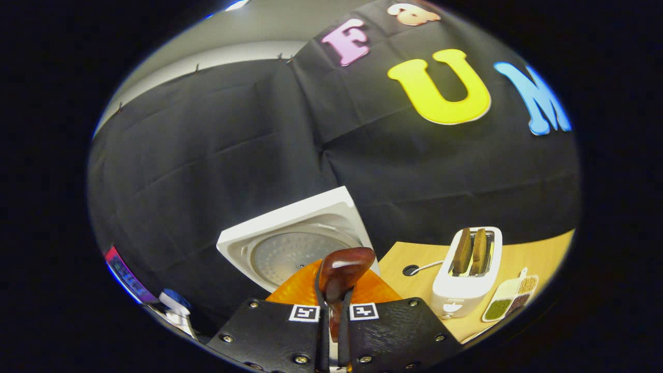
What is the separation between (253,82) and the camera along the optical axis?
671 mm

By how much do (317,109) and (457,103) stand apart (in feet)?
1.946

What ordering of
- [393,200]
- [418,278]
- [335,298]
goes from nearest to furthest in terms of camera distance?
[335,298]
[418,278]
[393,200]

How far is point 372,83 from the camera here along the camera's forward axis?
1.599 feet

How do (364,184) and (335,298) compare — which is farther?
(364,184)

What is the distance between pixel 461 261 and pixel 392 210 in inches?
17.07

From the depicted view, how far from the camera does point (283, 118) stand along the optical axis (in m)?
0.678

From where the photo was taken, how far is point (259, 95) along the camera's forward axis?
0.686m

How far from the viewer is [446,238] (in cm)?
54.1

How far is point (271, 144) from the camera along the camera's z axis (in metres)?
0.752

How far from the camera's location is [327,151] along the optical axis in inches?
30.31

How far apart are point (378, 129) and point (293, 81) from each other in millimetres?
503

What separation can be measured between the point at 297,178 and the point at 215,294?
975 millimetres

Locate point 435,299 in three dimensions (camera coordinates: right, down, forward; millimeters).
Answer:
(192, 233, 200)

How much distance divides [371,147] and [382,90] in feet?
0.856

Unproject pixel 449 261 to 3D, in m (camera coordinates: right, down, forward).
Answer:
(0.228, 0.159, 0.238)

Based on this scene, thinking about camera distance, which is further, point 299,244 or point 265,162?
point 265,162

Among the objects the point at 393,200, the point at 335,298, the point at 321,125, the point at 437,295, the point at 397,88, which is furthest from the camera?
the point at 321,125

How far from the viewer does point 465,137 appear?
1.207 feet

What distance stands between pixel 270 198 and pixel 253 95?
26.56 inches

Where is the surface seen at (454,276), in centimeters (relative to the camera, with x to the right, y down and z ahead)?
(22.2, 18.1, 20.1)

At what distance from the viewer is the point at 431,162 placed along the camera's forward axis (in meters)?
0.493

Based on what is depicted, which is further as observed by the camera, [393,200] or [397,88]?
[393,200]
